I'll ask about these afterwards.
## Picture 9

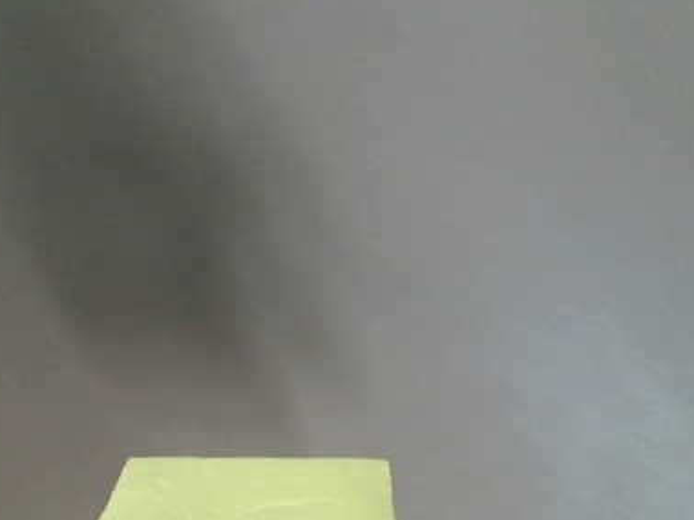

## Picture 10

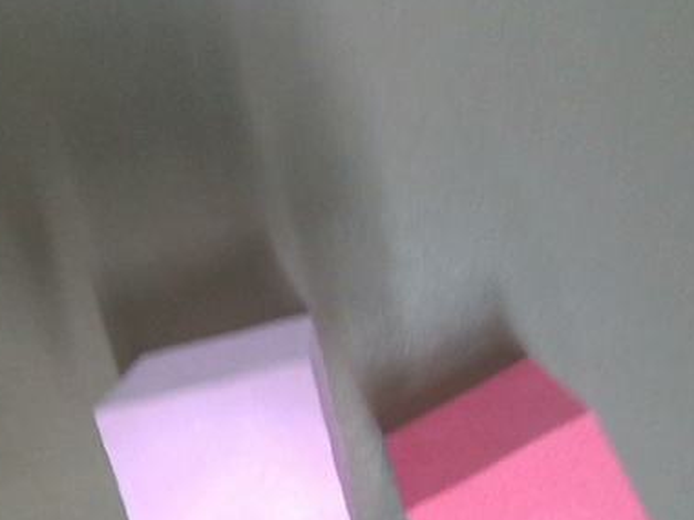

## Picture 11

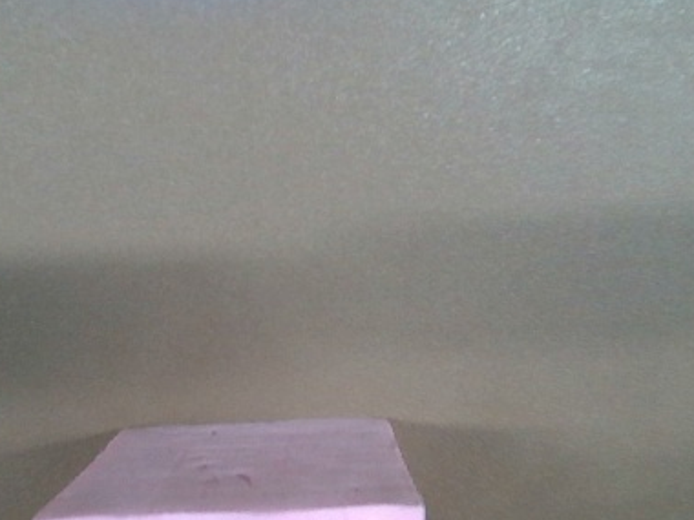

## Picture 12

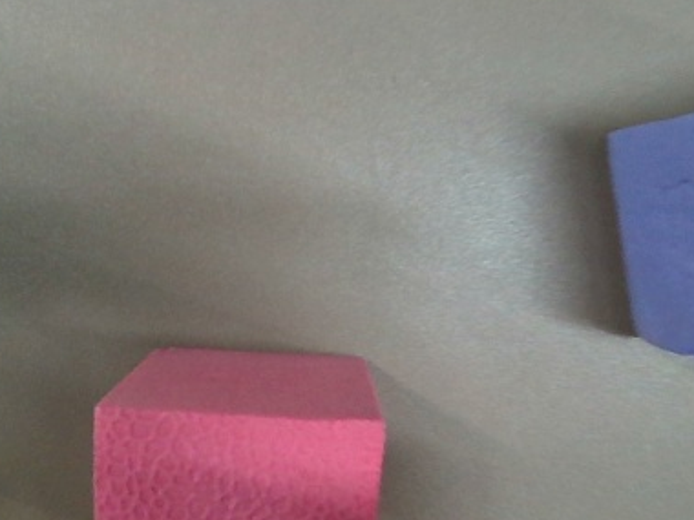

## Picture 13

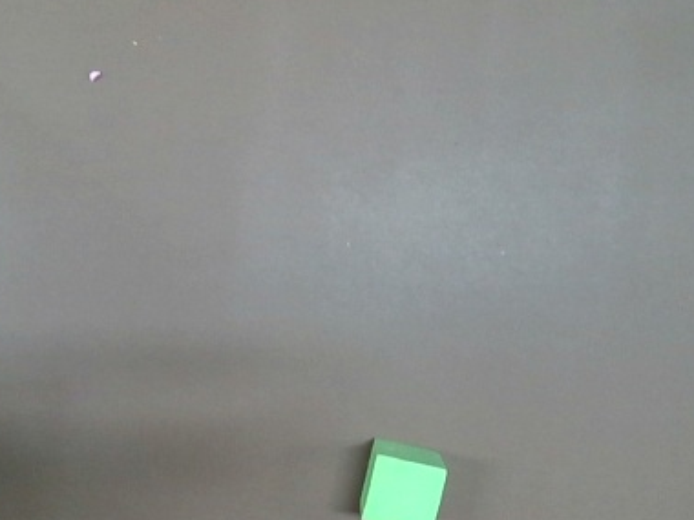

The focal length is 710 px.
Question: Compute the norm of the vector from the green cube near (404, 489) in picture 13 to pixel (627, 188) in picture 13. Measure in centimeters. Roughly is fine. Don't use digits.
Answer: Thirty-three centimetres.

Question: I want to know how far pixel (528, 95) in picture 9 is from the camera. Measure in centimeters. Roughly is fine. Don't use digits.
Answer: Thirty-two centimetres.

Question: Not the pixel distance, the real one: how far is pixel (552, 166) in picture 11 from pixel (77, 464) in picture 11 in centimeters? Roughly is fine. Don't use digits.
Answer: Thirteen centimetres.

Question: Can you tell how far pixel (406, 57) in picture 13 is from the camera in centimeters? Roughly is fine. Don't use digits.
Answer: Sixty-four centimetres.

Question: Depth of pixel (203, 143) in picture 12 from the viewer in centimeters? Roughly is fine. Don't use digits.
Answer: Nineteen centimetres.

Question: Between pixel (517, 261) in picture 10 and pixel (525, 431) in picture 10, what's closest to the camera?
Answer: Pixel (525, 431) in picture 10.

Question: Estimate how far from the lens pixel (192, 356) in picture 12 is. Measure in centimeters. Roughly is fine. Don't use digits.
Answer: Eighteen centimetres.

